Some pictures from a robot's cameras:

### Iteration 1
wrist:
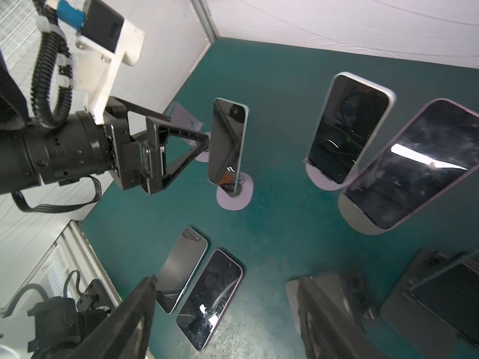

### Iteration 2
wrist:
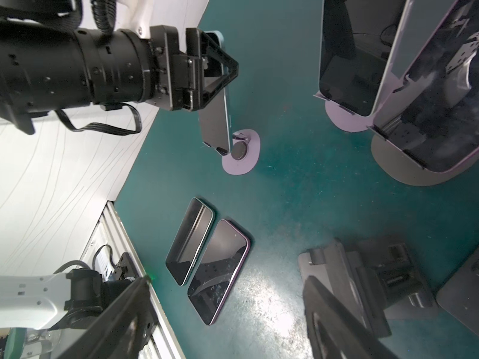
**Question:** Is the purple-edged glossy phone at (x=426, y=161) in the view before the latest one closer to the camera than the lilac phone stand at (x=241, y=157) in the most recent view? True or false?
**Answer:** true

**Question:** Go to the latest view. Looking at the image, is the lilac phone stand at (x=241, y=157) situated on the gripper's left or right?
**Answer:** right

